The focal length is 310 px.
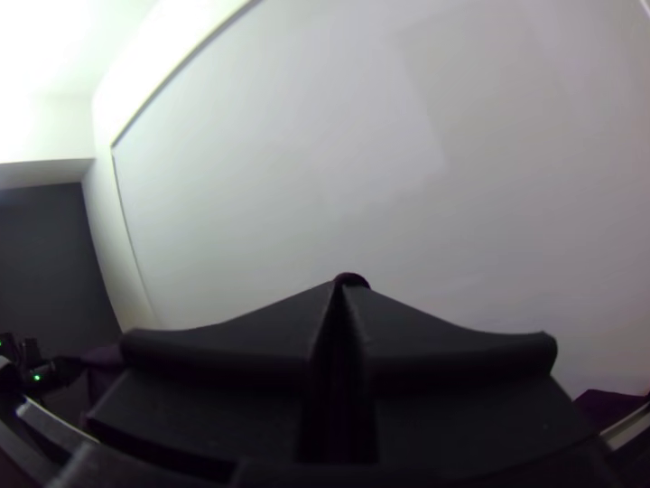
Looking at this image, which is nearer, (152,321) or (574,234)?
(574,234)

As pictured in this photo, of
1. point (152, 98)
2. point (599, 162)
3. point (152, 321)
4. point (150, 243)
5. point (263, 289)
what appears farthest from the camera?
point (152, 321)

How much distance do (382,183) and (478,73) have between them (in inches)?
12.06

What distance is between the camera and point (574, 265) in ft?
1.574

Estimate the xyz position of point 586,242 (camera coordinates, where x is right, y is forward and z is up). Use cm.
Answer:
(52.1, 46.0, -1.6)

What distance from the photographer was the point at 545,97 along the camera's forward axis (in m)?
0.436

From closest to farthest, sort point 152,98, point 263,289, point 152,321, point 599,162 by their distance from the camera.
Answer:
point 599,162 < point 263,289 < point 152,98 < point 152,321

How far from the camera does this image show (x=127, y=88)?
40.06 inches

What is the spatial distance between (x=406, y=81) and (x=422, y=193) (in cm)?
23.5

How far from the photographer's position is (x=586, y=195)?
1.451ft

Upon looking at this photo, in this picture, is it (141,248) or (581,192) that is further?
(141,248)

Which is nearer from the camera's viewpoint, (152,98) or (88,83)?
(152,98)

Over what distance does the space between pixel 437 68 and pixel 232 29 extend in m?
0.608

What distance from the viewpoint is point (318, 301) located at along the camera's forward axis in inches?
3.13

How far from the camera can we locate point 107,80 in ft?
3.654

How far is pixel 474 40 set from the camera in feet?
1.537

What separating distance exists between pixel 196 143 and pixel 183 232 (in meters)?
0.293

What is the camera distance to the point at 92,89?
120.5cm

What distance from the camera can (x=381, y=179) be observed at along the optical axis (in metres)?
0.624

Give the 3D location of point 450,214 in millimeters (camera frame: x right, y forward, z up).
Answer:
(248, 577, 54)

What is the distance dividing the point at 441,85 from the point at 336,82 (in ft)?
0.762

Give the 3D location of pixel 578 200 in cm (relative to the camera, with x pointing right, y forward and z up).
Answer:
(49.3, 45.3, 6.9)

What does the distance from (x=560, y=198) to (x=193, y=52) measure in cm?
109.0
